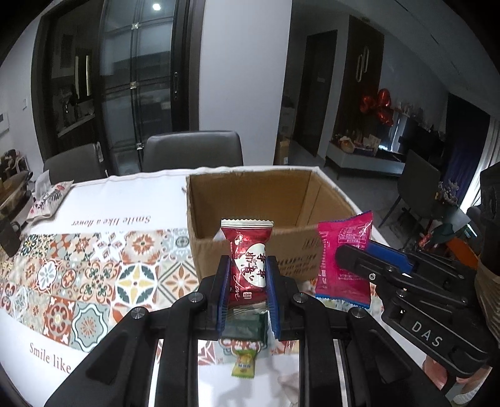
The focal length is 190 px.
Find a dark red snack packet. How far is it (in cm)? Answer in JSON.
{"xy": [248, 250], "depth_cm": 11.6}
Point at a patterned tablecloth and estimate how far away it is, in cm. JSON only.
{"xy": [94, 269], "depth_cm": 29.4}
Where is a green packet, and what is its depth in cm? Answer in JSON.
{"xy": [244, 327], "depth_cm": 25.0}
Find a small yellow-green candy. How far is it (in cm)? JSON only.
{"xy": [243, 366], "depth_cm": 20.2}
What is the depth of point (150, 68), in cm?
94.5
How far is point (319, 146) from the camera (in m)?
2.65
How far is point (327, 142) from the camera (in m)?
2.43
